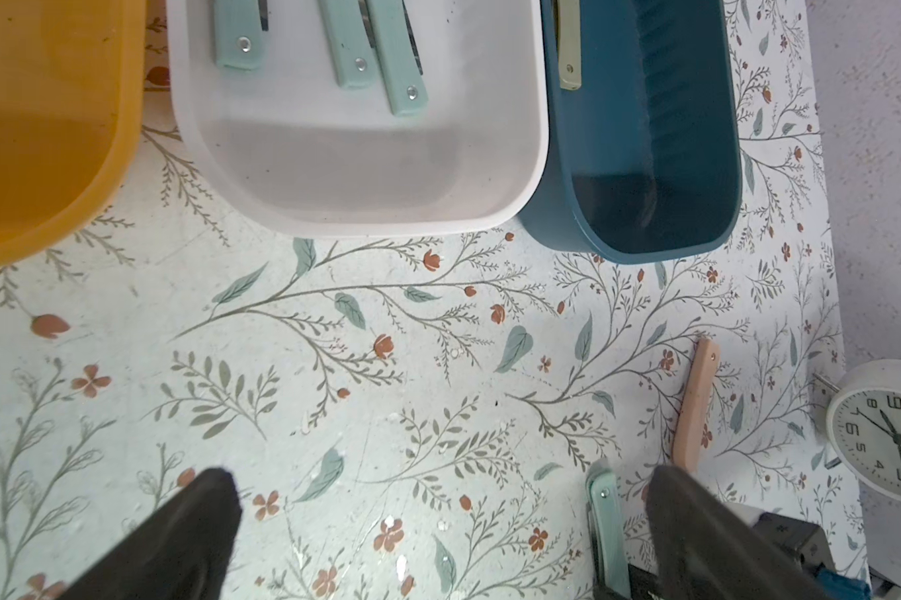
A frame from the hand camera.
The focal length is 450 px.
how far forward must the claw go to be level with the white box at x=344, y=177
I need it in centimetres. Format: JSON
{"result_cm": 15.9}

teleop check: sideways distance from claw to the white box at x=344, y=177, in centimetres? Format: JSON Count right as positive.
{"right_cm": -5.7}

